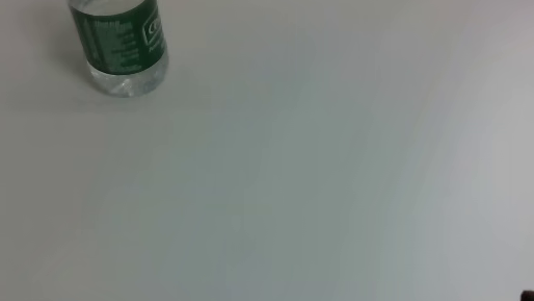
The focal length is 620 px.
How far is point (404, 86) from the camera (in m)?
0.47
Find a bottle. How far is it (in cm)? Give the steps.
Location: (117, 30)
Edges: (76, 26), (158, 8)
Size in pixels = sqrt((158 - 76)^2 + (26 - 8)^2) = 84 px
Actual size: about 5.6 cm
Distance = focal length * actual size / size in pixels = 620 * 5.6 / 84 = 41.3 cm
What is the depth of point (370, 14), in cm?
52.2
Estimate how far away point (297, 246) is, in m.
0.39
